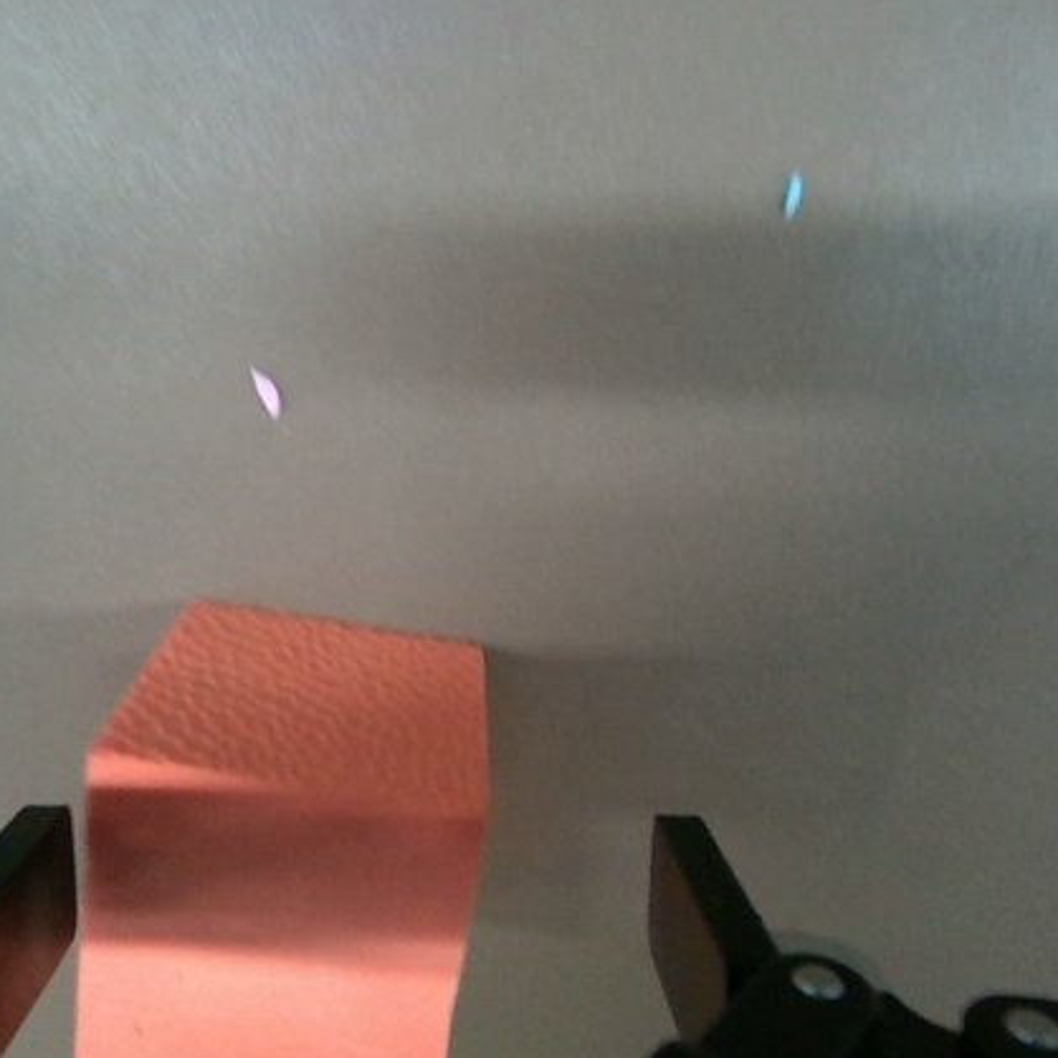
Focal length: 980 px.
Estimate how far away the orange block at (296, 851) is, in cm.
14.5
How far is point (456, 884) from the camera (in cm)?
14.5
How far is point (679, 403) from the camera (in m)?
0.183
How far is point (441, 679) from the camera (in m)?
0.183
